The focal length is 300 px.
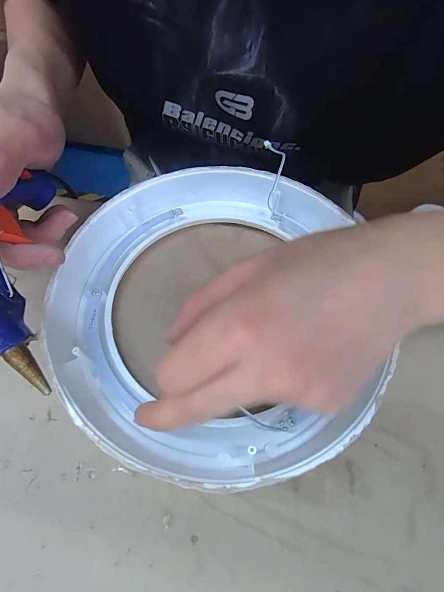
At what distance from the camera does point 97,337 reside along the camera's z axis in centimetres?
19.5

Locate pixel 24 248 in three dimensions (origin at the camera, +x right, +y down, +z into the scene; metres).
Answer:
(-0.110, -0.026, 0.167)

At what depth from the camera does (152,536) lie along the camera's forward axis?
157 millimetres

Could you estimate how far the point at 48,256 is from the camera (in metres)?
0.17

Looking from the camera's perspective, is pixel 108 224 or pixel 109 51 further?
pixel 109 51

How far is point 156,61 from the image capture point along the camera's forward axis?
0.897ft

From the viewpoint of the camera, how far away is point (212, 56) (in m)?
0.25

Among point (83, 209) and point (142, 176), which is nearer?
point (83, 209)

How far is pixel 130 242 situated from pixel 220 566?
20.7cm

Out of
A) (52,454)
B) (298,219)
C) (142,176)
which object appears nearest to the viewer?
(52,454)

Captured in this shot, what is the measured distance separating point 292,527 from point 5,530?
151mm

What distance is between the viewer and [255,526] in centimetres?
16.1

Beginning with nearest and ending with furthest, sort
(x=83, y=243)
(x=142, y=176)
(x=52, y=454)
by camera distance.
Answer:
(x=52, y=454), (x=83, y=243), (x=142, y=176)

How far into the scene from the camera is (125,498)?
0.17 meters

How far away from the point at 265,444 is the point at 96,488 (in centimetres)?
9.8

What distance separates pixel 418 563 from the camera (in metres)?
0.15

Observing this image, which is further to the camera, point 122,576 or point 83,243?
point 83,243

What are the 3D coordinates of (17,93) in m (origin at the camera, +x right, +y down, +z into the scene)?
(-0.132, -0.131, 0.194)

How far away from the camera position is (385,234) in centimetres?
13.3

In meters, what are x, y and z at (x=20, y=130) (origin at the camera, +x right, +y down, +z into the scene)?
(-0.109, -0.089, 0.161)

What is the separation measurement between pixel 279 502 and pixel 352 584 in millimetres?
48

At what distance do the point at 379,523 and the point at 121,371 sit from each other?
0.547ft

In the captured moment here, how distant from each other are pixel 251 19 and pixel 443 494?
13.64 inches
